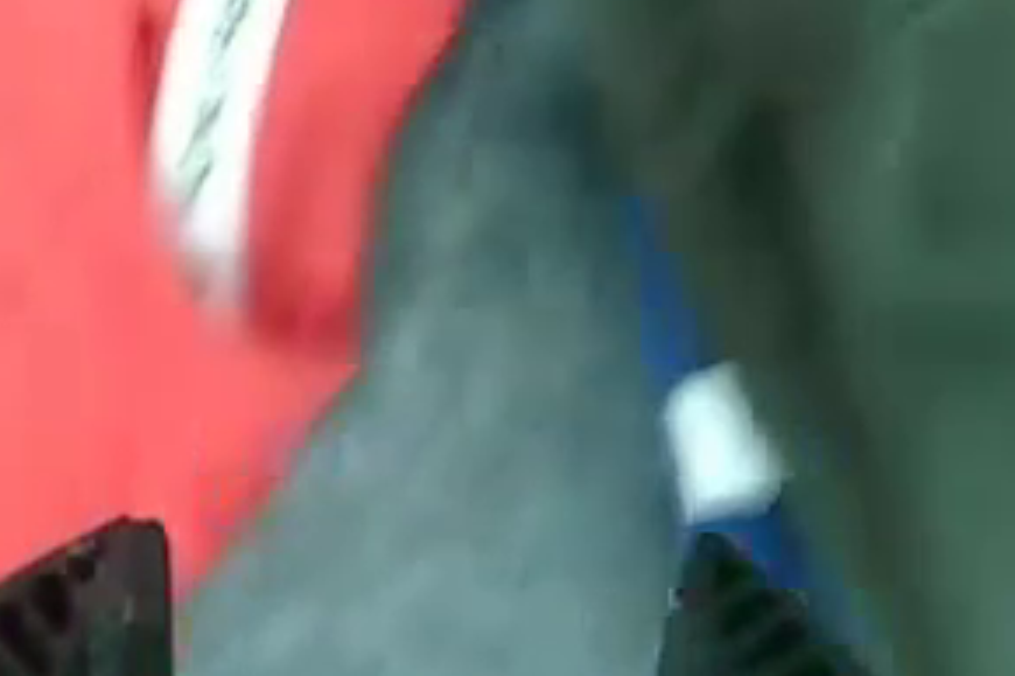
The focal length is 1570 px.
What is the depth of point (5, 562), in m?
0.205
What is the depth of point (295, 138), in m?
0.195
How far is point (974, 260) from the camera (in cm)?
15.3
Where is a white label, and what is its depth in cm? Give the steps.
Location: (222, 47)
Endpoints: (166, 48), (271, 71)
Size in pixels = sqrt((271 - 166)^2 + (71 - 48)^2) = 107 px
Physical size: about 1.3 cm
Depth = focal length * physical size / size in pixels = 1570 * 1.3 / 107 = 19.1 cm
